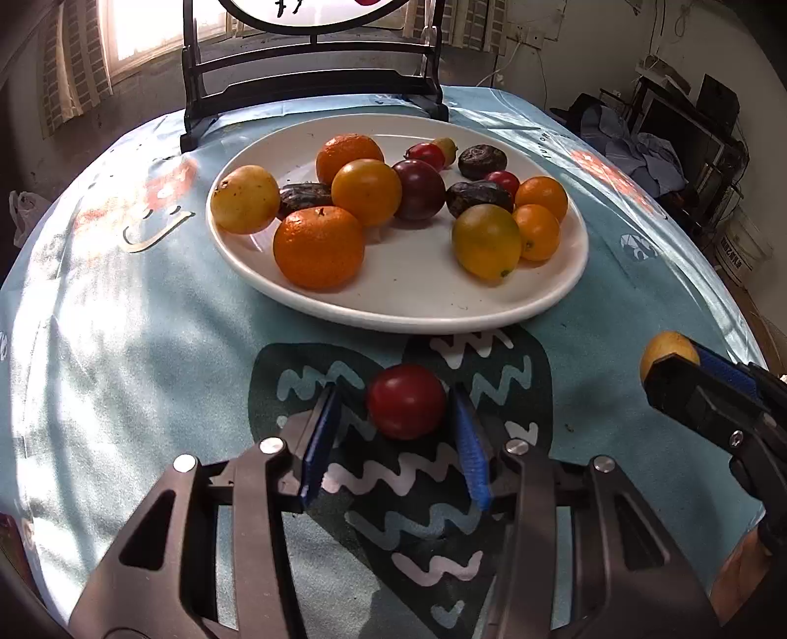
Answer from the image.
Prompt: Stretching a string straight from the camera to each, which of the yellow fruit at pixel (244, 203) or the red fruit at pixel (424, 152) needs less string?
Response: The yellow fruit.

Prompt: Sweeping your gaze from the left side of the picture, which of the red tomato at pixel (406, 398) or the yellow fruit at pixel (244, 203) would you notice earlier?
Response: The yellow fruit.

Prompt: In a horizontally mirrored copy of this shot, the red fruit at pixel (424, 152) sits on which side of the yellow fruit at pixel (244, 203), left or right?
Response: Left.

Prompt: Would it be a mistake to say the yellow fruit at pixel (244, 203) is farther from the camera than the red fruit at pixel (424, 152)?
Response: Yes.

